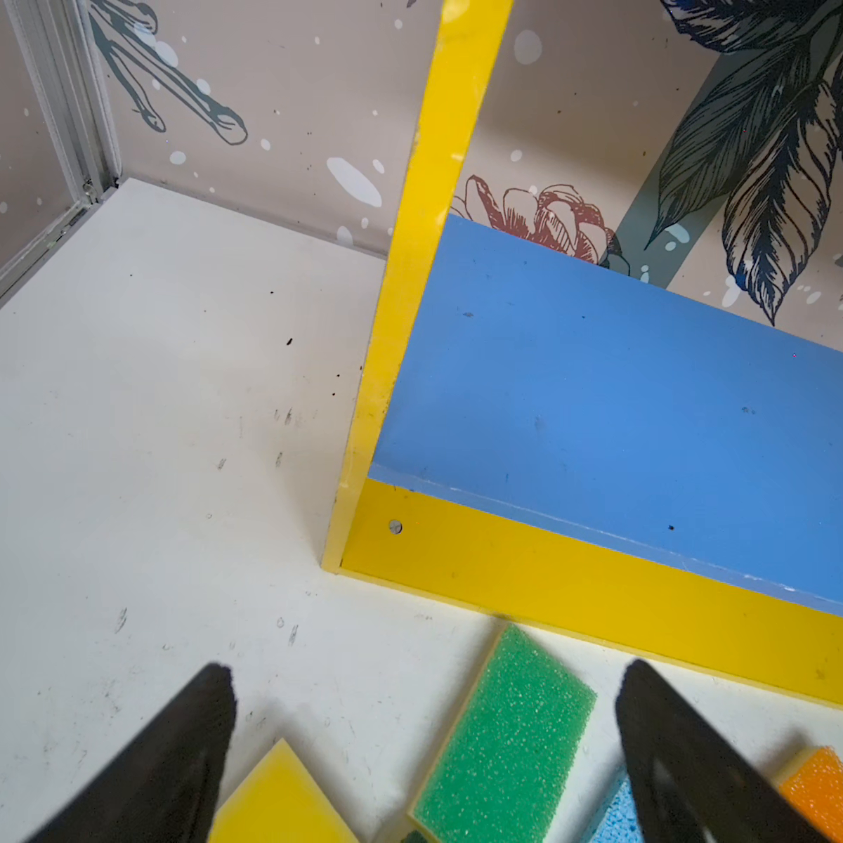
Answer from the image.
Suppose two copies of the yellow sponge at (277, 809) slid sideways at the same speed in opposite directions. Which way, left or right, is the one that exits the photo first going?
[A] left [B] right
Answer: A
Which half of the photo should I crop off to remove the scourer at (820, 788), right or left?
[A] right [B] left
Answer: A
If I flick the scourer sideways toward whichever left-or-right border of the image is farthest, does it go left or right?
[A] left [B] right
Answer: A
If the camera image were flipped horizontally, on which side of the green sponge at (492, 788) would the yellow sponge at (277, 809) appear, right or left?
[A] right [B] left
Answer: A
